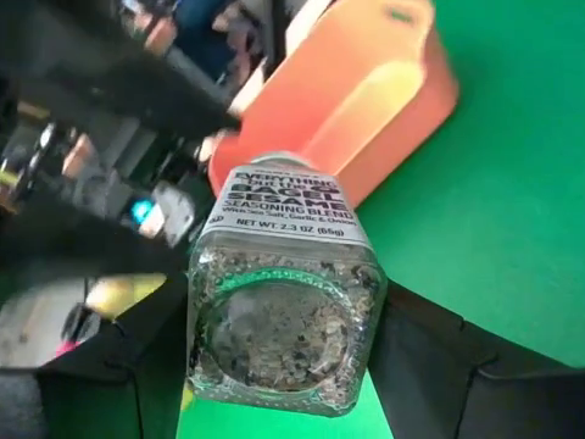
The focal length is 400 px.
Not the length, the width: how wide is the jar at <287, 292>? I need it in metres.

about 0.040 m

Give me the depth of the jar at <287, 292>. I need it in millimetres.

about 81 mm

